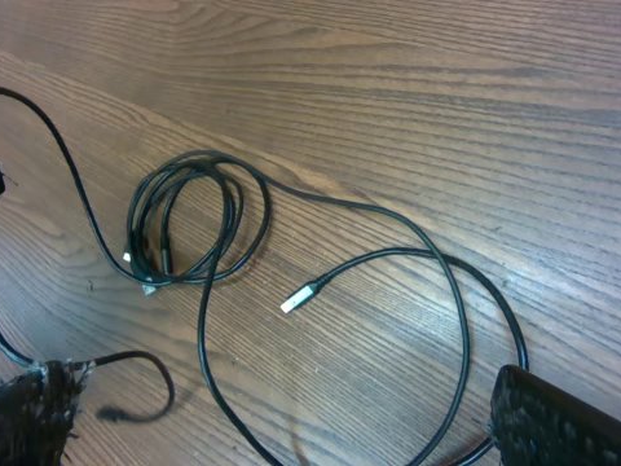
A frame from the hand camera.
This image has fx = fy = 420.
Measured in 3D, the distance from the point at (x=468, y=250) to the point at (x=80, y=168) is 42 cm.
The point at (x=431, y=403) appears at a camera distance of 27 cm.
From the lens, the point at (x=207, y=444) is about 33 cm away.
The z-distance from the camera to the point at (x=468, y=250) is 28 cm.
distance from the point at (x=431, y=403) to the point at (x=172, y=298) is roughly 23 cm
